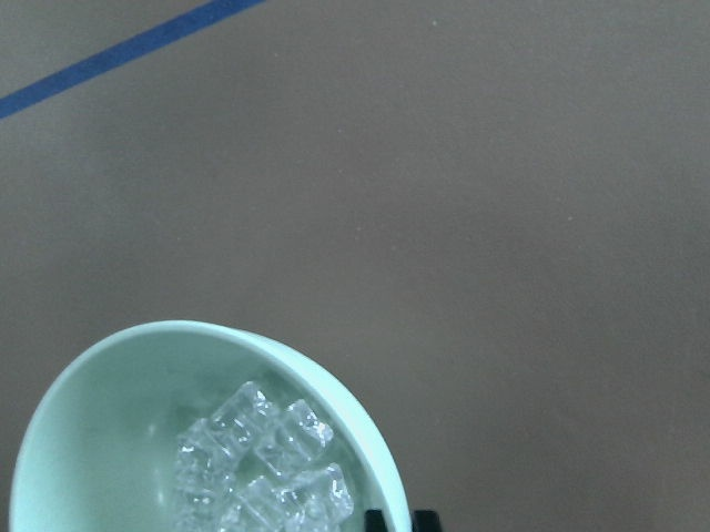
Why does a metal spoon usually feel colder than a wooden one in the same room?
Metal conducts heat away from your hand faster than wood does.
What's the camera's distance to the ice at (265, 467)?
about 19 centimetres
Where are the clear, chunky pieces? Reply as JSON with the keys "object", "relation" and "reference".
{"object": "clear chunky pieces", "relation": "in", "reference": "pale green bowl"}
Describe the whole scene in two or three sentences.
A pale green, round container holding clear, chunky pieces that look like ice cubes is at the lower left, cut off by the bottom edge of the photo. Behind it is a plain grey-brown surface, with a blue stripe crossing the upper left corner. Small dark parts, probably the gripper's tips, show at the bottom edge.
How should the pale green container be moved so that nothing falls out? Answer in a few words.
Keep it upright and move slowly.
